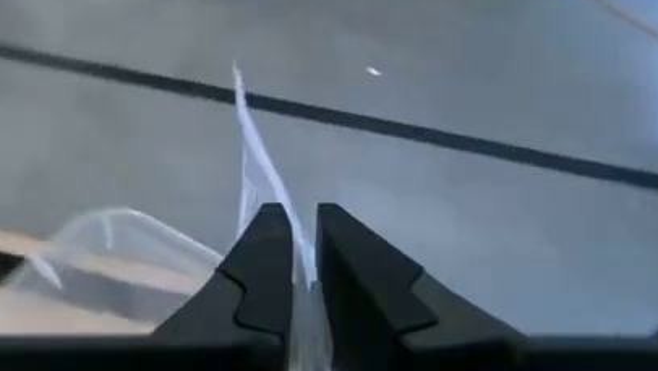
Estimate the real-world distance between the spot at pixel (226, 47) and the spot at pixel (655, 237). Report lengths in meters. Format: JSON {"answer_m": 1.48}
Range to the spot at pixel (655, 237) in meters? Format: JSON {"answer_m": 1.69}
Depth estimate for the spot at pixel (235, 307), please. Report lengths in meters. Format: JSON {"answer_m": 0.06}
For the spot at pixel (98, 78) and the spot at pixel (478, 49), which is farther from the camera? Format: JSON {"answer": "spot at pixel (478, 49)"}
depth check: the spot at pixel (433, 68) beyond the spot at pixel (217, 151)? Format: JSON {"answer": true}
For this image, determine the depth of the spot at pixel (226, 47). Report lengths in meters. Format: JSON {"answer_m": 1.87}
